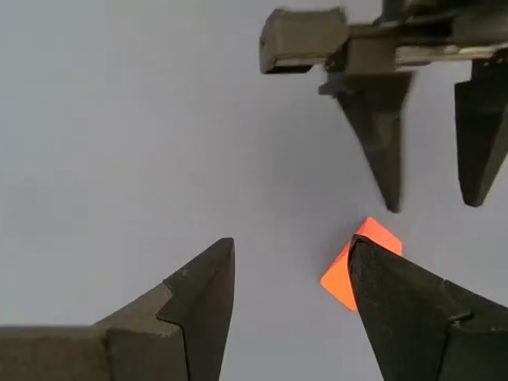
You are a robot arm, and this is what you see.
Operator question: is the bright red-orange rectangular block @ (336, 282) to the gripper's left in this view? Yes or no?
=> no
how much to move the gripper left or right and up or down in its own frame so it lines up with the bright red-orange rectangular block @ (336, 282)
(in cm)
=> 3.8 centimetres to the right, 7.2 centimetres down
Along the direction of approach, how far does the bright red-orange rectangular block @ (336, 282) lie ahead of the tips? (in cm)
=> approximately 8.9 centimetres
